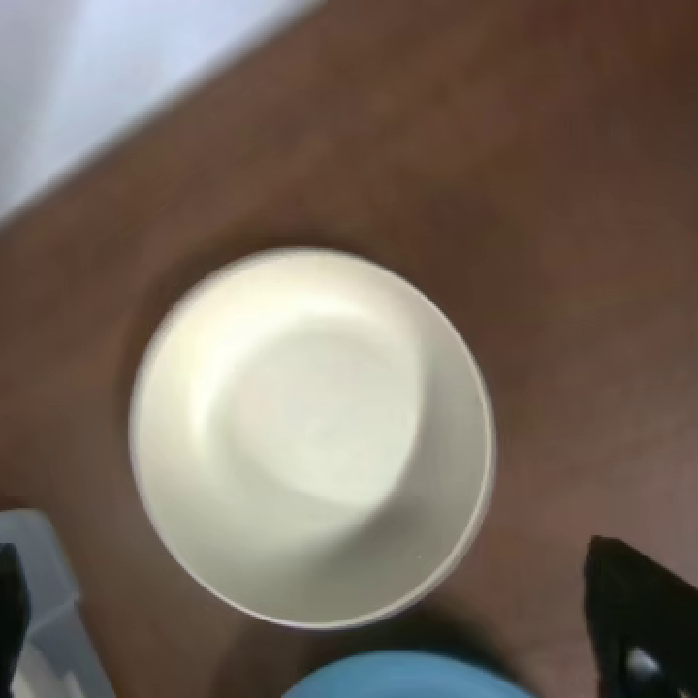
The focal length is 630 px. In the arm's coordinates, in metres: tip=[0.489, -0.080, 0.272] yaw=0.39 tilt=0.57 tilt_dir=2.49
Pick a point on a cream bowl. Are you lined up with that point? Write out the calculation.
Cream bowl: at (311, 435)
Going straight down, the gripper lands at: (440, 435)
Error right in the image ~ -0.077 m
Error up in the image ~ -0.003 m
Image right, in the arm's axes = (cos(yaw), sin(yaw)) = (cos(0.39), sin(0.39)) = (0.925, 0.380)
Image up, in the arm's axes = (-sin(yaw), cos(yaw)) = (-0.380, 0.925)
Move = error right * image right + error up * image up = -0.077 * (0.925, 0.380) + (-0.003) * (-0.380, 0.925) = (-0.070, -0.032) m
New position = tip + move = (0.489, -0.080) + (-0.070, -0.032) = (0.419, -0.112) m
Distance to move = sqrt((-0.070)**2 + (-0.032)**2) = 0.077 m
Lined up (within 0.02 m)? 0.077 >= 0.02, so no
